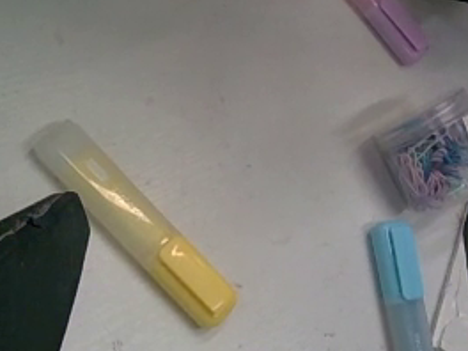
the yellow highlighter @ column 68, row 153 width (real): 2cm.
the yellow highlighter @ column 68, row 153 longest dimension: 12cm.
